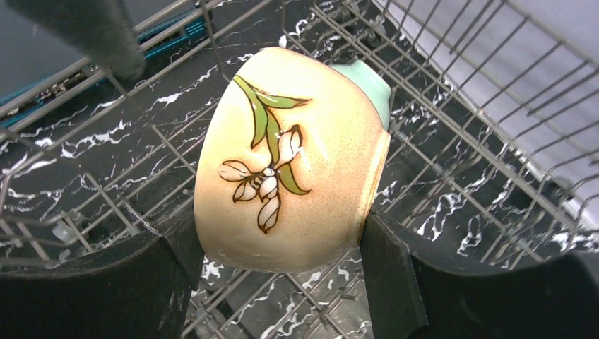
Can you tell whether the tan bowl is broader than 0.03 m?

yes

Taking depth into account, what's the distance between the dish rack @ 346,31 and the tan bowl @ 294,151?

Roughly 0.421 m.

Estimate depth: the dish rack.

It's 0.470 m away.

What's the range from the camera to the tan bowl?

0.112 m, roughly.

